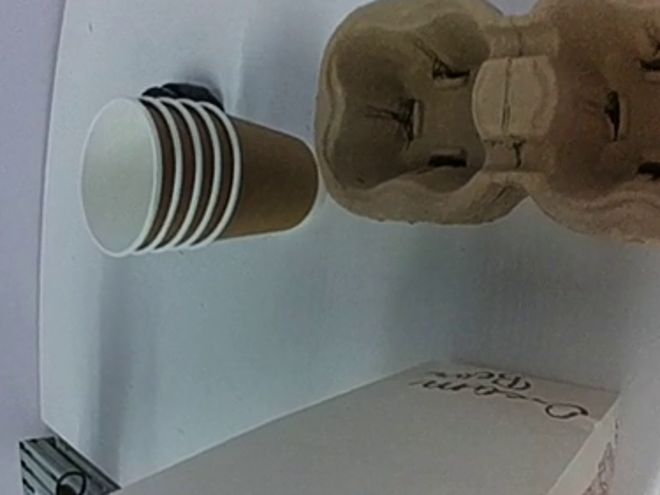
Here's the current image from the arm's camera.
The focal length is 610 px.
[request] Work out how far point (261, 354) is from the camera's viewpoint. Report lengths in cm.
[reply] 44.9 centimetres
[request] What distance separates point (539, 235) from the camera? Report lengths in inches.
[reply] 12.2 inches
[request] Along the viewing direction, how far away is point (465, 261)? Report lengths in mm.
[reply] 338 millimetres
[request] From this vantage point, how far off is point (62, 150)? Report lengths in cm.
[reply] 68.1 centimetres
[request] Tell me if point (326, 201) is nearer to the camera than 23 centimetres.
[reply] no
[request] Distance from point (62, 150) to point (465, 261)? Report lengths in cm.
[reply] 54.2 centimetres
